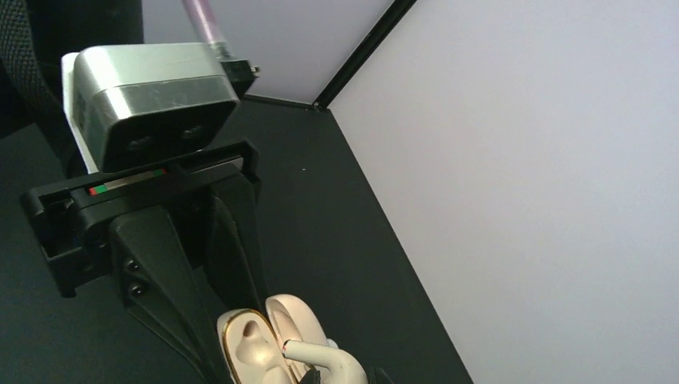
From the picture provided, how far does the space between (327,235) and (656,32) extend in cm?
61.9

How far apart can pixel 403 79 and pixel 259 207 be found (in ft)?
1.520

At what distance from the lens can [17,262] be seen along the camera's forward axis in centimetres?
38.2

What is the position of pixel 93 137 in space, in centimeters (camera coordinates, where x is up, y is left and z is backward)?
(1.7, 7.5, -10.6)

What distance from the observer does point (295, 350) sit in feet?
0.385

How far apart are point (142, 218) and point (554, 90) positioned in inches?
27.07

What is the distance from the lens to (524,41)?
63.6cm

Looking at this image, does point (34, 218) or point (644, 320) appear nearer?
point (34, 218)

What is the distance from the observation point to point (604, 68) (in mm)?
554

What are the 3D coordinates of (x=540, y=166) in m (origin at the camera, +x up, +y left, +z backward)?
(0.050, -0.375, -0.629)

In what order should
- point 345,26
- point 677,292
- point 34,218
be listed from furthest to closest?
point 345,26 > point 677,292 > point 34,218

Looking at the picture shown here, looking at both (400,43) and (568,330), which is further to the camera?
(400,43)

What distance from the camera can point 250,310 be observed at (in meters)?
0.155

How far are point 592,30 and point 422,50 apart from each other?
0.320m

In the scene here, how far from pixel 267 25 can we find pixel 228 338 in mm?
710

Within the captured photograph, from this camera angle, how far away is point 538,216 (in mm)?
637

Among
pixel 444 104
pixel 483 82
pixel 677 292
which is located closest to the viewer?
pixel 677 292

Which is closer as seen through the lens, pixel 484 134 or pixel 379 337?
pixel 379 337

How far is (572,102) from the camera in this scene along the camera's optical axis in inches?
23.18

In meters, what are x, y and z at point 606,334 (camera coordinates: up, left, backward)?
(-0.237, -0.455, -0.576)

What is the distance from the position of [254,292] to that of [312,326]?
3.1cm

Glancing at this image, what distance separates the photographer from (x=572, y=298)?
60.7 cm

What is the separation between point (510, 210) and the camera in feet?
2.200
